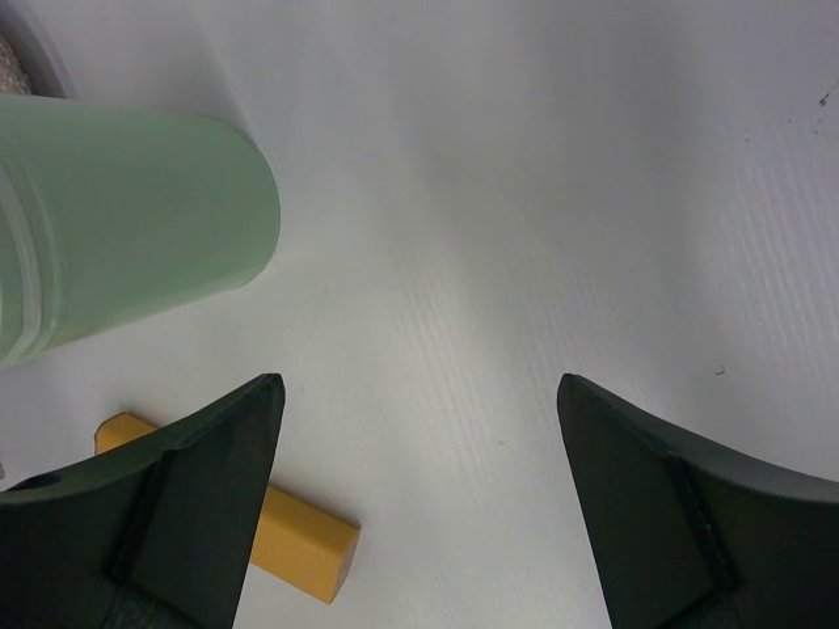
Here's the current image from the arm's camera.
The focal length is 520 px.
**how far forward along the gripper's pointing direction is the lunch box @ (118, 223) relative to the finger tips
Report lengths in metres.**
0.076 m more.

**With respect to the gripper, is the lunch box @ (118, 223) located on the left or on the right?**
Left, no doubt.

